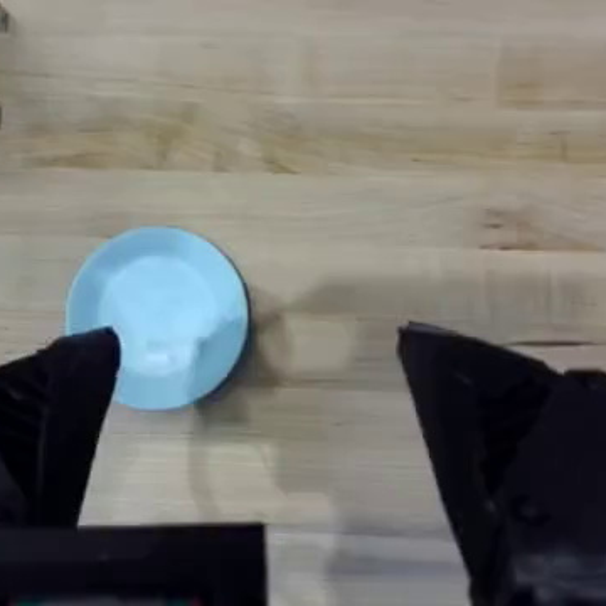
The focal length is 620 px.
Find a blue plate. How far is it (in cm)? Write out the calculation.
Location: (159, 285)
Edges: (108, 241), (214, 388)
Size in the image = sqrt((214 - 108)^2 + (388 - 241)^2) = 181 px
True size: about 11.5 cm
Depth = focal length * true size / size in the image = 620 * 11.5 / 181 = 39.4 cm
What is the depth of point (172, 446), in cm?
38.5
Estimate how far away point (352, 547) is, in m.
0.38
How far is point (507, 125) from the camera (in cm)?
39.1
